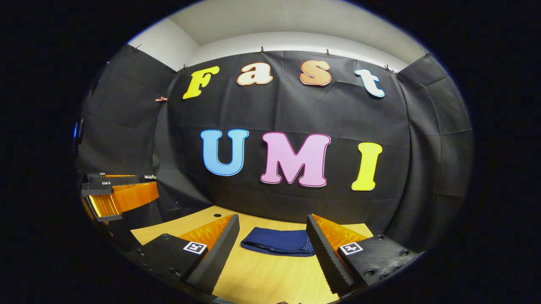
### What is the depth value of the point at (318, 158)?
About 53.1 cm

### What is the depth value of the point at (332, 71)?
About 49.6 cm

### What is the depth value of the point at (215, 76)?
About 64.2 cm

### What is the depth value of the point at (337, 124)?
About 50.6 cm

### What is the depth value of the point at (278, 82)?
About 55.1 cm

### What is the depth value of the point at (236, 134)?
About 61.5 cm

